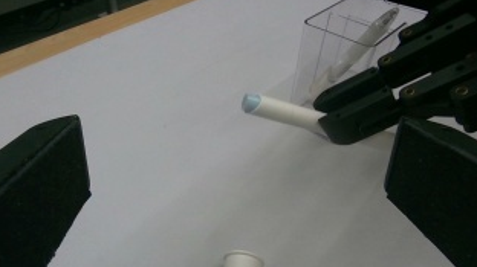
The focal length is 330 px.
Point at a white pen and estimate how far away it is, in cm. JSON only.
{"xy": [379, 26], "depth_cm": 23.2}
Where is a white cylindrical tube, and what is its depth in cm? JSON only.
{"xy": [242, 263], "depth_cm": 20.9}
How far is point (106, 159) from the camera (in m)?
0.307
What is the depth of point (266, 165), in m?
0.297
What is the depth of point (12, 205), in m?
0.061
